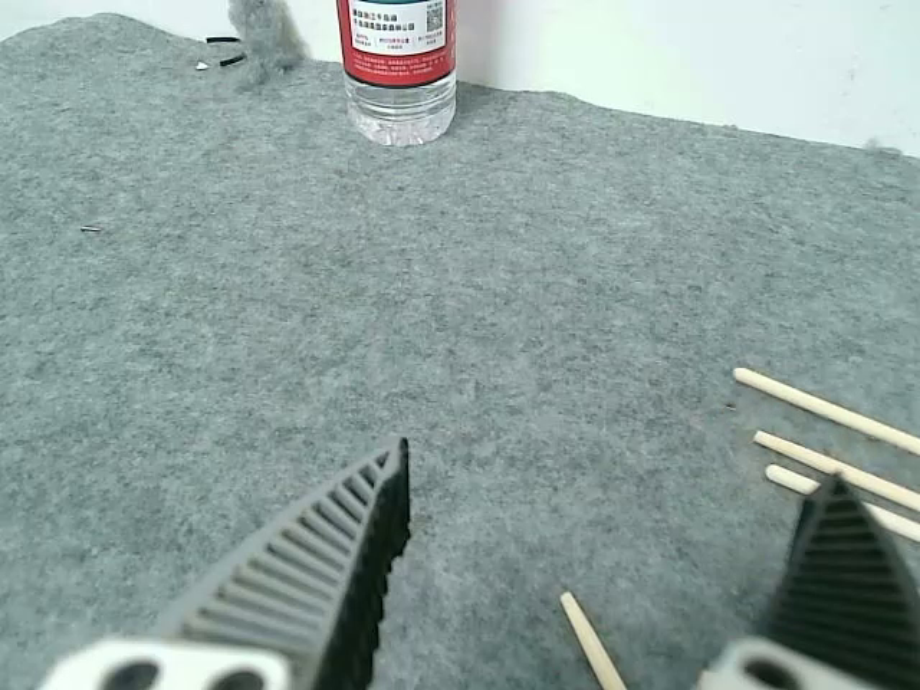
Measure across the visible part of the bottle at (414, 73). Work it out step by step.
True size ~ 5.7 cm
Edge pixels: (345, 73), (453, 73)
Apparent size = 453 - 345 = 108 px
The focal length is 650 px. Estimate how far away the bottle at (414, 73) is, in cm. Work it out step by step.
Distance from the camera = focal length * true size / apparent size = 650 * 5.7 / 108 = 34.3 cm
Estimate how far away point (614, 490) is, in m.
0.219
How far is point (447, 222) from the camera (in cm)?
31.8
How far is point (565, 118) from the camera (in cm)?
38.6
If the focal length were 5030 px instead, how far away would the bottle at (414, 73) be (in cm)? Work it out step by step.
Distance from the camera = focal length * true size / apparent size = 5030 * 5.7 / 108 = 265.5 cm
